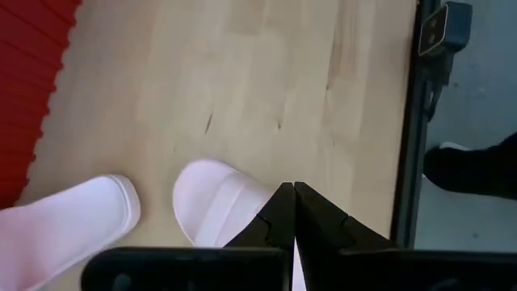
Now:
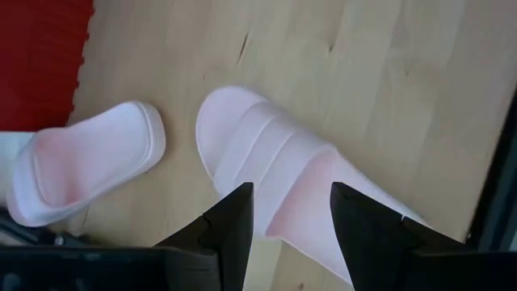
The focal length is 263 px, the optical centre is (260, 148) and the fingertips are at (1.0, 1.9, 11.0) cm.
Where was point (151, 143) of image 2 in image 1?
[129, 213]
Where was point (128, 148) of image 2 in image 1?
[102, 220]
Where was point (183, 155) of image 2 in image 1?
[158, 222]
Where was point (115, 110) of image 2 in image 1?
[87, 183]
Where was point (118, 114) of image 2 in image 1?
[90, 187]
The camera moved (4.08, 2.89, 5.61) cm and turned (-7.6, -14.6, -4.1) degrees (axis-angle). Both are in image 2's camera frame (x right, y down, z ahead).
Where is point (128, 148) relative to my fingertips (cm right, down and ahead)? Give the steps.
Match in image 1: (102, 220)
Lens distortion: small
Corrected for the turn = (102, 220) rotated by (7.6, 14.6, 4.1) degrees = (182, 170)
Disparity in x = 182 - 128 = 54 px
Pixels from centre = 182 - 260 = -78 px
Depth = (focal length * move right - pixels from centre * move ahead) / disparity = (263 * 4.08 - (-78) * 5.61) / 54 = (1073.04 - (-437.58)) / 54 = 1510.62 / 54 = 28.0 cm
Right of the camera ≈ -14.3 cm
Down from the camera ≈ 0.0 cm
From the fingertips = (right, down, depth) - fingertips = (-14.3, 0.0, 28.0) - (1.0, 1.9, 11.0) = (-15.3, -1.9, 17.0) cm
Between the fingers? no
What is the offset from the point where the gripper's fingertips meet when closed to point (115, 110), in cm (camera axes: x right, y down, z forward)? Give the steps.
Match in image 1: (87, 183)
Lens distortion: small
Corrected for the turn = (87, 183) rotated by (7.6, 14.6, 4.1) degrees = (171, 137)
Disparity in x = 171 - 115 = 56 px
Pixels from centre = 171 - 260 = -89 px
Depth = (focal length * move right - pixels from centre * move ahead) / disparity = (263 * 4.08 - (-89) * 5.61) / 56 = (1073.04 - (-499.29)) / 56 = 1572.33 / 56 = 28.1 cm
Right of the camera ≈ -15.8 cm
Down from the camera ≈ -4.1 cm
From the fingertips = (right, down, depth) - fingertips = (-15.8, -4.1, 28.1) - (1.0, 1.9, 11.0) = (-16.8, -6.0, 17.1) cm
Between the fingers? no
